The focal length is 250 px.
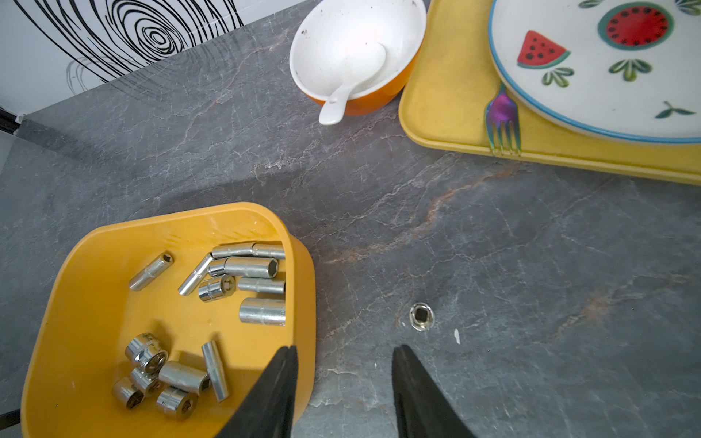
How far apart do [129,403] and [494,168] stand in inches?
14.60

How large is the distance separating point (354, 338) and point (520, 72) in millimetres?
237

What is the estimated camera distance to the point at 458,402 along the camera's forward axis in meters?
0.163

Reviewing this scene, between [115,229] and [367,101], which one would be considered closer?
[367,101]

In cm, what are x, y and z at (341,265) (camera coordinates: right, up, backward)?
(-0.1, -3.9, -21.4)

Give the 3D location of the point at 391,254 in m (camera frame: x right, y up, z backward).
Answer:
(0.040, -0.028, -0.203)

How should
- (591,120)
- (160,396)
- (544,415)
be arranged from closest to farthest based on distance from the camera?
(544,415)
(591,120)
(160,396)

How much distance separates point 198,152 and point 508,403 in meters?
0.378

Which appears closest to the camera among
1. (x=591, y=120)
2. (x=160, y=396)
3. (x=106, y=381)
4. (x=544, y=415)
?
(x=544, y=415)

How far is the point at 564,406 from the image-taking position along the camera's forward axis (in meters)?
0.147

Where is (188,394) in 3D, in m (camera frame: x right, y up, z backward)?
(-0.130, -0.139, -0.207)

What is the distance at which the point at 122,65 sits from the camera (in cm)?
43.2

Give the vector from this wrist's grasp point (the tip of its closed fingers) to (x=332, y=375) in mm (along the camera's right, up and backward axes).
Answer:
(-9, -64, -97)

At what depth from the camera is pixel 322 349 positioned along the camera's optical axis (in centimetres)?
19.9

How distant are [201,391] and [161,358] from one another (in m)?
0.058

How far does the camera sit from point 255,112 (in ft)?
0.977

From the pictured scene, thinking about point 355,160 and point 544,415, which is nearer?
point 544,415

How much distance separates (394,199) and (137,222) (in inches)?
8.77

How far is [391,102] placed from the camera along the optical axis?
241mm

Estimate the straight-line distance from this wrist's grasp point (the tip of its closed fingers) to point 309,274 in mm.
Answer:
99

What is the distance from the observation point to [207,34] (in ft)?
1.278

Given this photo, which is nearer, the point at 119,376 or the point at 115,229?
the point at 115,229

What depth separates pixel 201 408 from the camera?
207mm

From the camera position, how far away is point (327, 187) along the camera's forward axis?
0.783 ft

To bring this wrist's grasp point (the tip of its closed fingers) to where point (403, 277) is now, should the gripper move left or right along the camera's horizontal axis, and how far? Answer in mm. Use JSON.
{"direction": "right", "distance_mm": 47}

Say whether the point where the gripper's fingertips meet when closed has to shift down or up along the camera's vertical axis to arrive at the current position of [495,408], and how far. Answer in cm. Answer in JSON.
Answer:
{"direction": "down", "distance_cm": 6.3}

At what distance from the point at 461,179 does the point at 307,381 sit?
18.5cm
